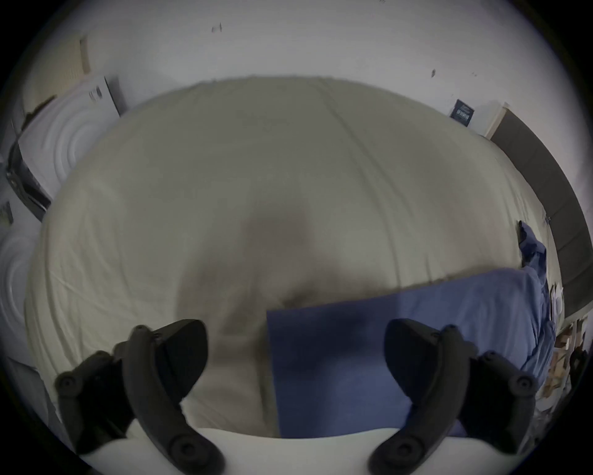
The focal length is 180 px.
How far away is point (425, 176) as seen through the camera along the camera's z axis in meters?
0.139

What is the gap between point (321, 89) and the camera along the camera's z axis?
0.191 meters

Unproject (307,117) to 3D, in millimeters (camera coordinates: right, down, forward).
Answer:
(11, -120, 149)

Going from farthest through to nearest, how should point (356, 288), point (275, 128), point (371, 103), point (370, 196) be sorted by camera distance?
point (371, 103), point (275, 128), point (370, 196), point (356, 288)

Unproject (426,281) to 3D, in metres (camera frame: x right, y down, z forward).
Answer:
(0.090, 0.030, 0.098)

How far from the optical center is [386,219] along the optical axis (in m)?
0.111

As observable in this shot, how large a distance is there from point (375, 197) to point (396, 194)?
0.073 feet

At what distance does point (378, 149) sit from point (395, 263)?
111 millimetres

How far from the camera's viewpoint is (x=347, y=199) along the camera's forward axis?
114mm

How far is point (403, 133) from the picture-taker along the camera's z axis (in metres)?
0.168

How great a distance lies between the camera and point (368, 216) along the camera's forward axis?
111 millimetres

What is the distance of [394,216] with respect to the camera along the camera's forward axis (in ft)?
0.370

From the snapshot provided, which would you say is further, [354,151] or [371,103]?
[371,103]

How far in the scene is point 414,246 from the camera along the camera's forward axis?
4.16 inches

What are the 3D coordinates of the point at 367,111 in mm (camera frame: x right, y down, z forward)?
(92, -165, 178)

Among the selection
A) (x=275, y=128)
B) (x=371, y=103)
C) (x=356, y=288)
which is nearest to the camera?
(x=356, y=288)

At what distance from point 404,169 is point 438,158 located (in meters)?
0.093

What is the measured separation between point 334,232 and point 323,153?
68 mm

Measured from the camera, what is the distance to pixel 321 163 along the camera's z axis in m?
0.125

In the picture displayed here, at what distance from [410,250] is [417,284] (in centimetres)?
2.3

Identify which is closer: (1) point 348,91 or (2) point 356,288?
(2) point 356,288

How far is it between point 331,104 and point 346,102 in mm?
27
